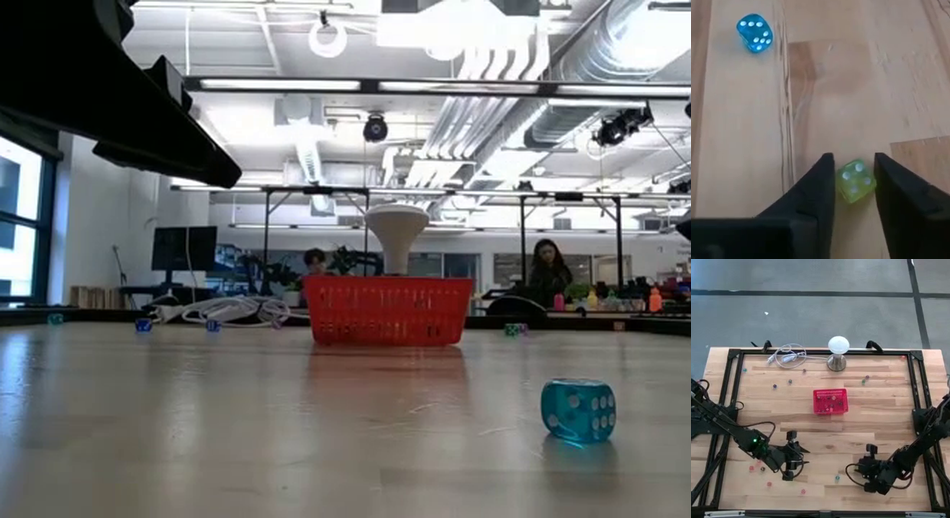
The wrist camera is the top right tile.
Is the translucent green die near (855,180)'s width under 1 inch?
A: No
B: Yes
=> B
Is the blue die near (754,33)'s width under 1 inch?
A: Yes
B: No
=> A
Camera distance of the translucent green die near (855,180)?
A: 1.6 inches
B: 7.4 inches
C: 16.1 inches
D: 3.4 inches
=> D
